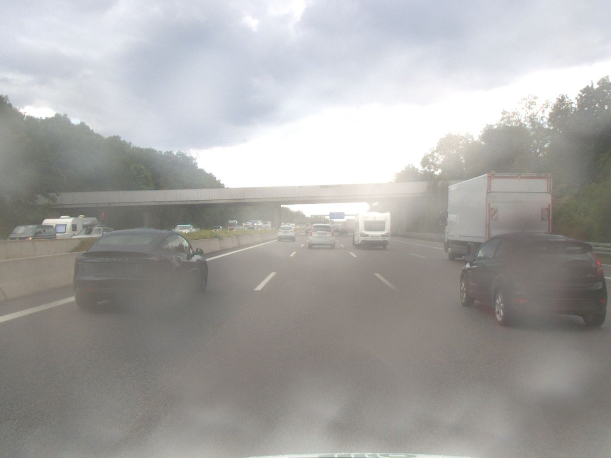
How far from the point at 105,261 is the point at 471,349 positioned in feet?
17.7

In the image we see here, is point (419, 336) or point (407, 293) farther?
point (407, 293)

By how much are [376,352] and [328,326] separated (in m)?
2.05

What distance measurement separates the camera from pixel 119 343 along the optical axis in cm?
831

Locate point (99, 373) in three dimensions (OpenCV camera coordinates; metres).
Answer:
(-2.15, 1.43, 6.55)

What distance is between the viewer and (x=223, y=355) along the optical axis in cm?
736

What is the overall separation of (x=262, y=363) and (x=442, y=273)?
14316mm

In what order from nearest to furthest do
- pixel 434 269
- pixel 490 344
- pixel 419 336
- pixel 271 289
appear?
pixel 490 344 < pixel 419 336 < pixel 271 289 < pixel 434 269

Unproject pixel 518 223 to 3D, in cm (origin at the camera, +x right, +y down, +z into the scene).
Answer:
(780, -17, 2228)

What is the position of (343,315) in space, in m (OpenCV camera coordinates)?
(0.66, 1.41, 10.59)

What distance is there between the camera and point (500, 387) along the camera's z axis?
5.85m

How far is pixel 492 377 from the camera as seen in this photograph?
20.5ft

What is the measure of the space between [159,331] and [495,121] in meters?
16.9

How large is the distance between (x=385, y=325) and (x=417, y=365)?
2.75m

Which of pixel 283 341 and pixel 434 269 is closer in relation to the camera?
pixel 283 341

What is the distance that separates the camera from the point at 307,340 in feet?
27.2

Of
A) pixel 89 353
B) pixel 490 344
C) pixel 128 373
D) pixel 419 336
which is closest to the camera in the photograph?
pixel 128 373

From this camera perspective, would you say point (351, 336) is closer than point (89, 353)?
No

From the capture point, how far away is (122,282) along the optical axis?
9335 mm

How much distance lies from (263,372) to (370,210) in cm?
3876

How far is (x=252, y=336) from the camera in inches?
335

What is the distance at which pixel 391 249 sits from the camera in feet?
139

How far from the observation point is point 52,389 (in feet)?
19.2
